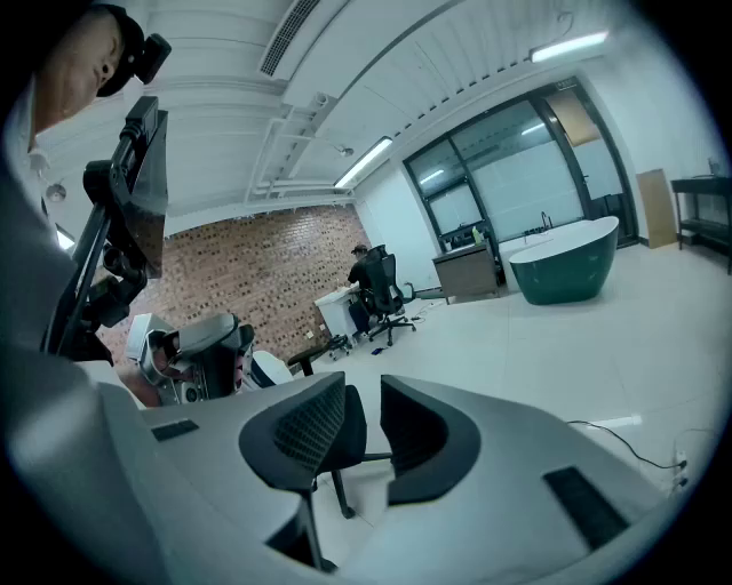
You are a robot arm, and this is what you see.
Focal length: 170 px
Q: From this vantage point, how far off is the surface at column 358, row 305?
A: roughly 2542 mm
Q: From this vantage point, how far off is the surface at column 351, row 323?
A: roughly 2583 mm
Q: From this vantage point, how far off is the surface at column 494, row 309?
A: roughly 1758 mm
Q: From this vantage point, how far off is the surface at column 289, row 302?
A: roughly 2443 mm
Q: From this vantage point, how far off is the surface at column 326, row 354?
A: roughly 2526 mm
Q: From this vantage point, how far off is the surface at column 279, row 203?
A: roughly 2475 mm
